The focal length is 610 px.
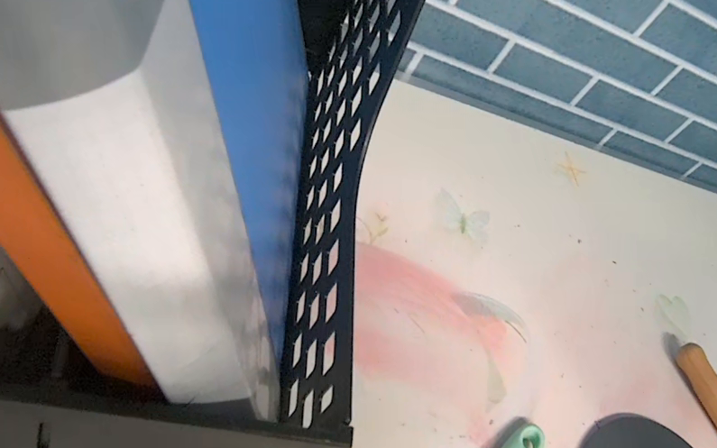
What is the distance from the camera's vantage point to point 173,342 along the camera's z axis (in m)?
0.167

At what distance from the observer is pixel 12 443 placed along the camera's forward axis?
19.2cm

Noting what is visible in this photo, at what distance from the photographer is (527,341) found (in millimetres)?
369

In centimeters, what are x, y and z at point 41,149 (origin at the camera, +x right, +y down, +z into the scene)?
(-5.3, -1.2, 11.3)

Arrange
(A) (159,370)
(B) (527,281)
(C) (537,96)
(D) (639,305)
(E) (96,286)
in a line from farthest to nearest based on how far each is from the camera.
(C) (537,96) > (D) (639,305) > (B) (527,281) > (A) (159,370) > (E) (96,286)

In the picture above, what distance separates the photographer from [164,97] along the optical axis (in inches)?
4.87

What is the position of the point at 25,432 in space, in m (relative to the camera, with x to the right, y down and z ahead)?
(-0.090, 0.054, 0.186)

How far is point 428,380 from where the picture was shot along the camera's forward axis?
32.8cm

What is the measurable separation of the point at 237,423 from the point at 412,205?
0.735 ft

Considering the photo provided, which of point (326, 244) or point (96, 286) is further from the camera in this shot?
point (326, 244)

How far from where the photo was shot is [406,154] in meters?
0.413

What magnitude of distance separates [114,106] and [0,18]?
0.021m

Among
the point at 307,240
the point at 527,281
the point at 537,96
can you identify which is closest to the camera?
the point at 307,240

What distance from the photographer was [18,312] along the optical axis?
0.217 meters

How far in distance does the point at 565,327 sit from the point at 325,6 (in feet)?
0.797

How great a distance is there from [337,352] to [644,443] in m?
0.245

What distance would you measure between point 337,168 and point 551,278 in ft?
0.653

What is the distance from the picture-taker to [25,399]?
0.172 meters

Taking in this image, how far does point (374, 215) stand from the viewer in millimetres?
373

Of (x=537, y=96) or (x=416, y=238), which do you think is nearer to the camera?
(x=416, y=238)

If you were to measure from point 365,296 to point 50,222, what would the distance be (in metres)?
0.218

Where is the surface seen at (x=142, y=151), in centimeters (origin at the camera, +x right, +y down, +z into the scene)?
(-4.0, -1.3, 12.2)

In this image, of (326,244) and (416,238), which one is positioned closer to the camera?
(326,244)
